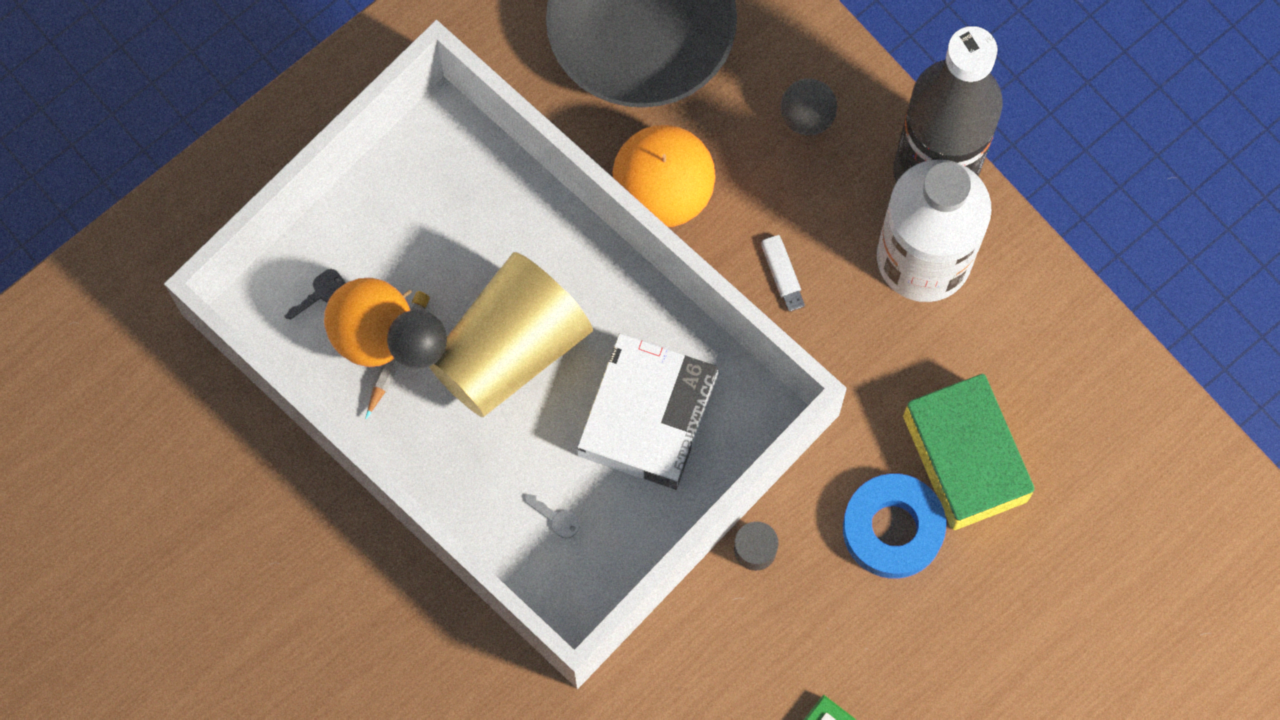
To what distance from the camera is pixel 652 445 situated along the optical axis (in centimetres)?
190.5

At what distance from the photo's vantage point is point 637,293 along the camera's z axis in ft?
6.443

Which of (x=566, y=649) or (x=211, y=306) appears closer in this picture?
(x=566, y=649)

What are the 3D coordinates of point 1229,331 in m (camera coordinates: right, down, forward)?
(0.567, -0.027, 2.720)

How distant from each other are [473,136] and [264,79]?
33.14 inches

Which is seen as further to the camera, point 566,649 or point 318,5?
point 318,5

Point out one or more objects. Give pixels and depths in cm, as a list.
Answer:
- bottle (953, 106): 182.0 cm
- cup (509, 335): 188.4 cm

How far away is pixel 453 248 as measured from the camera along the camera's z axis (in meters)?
1.972

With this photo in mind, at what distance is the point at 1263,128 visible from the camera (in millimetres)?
2774

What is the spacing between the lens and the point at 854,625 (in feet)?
6.254

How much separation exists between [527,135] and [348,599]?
0.341 meters

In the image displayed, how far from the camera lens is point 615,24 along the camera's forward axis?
2015mm

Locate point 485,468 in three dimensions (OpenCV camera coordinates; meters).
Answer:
(-0.106, 0.074, 1.931)

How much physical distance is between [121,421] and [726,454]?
0.416 metres

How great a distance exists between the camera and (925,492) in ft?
6.268

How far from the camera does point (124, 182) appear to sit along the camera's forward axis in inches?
108.67

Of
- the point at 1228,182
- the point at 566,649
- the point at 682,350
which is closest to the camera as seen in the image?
the point at 566,649

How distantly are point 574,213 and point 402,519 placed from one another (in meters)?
0.250
